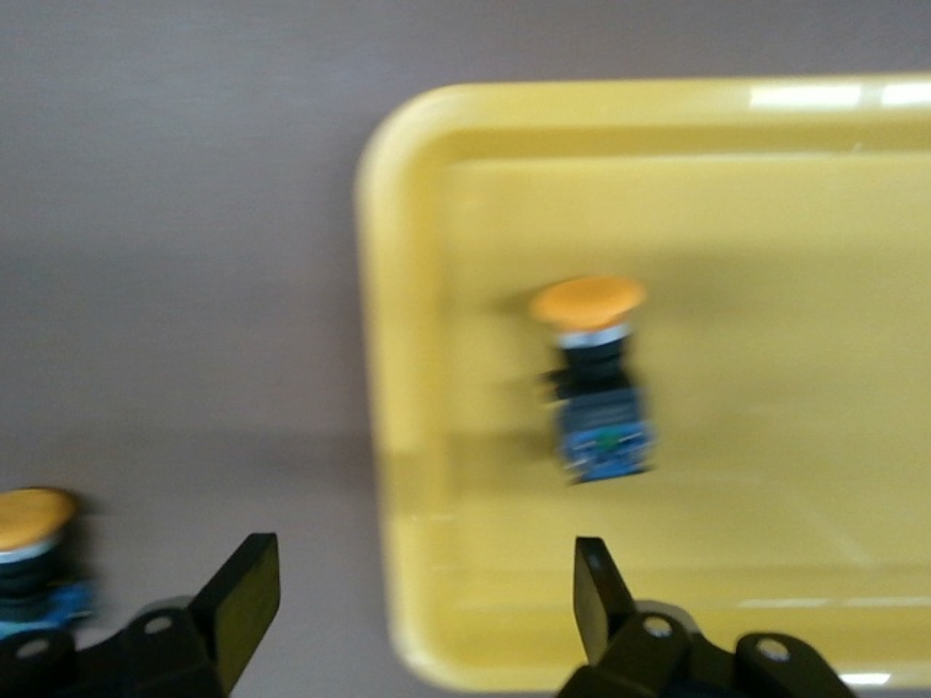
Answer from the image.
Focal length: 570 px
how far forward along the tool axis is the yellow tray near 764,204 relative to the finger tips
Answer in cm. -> roughly 7.1cm
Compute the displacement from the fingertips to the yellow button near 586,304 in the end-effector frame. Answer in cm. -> 5.4cm right, then 7.1cm up, then 5.1cm forward
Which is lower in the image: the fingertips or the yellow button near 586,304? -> the fingertips
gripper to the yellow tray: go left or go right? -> right
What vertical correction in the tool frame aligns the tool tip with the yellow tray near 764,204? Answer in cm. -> 11.1cm up
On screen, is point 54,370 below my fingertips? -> no
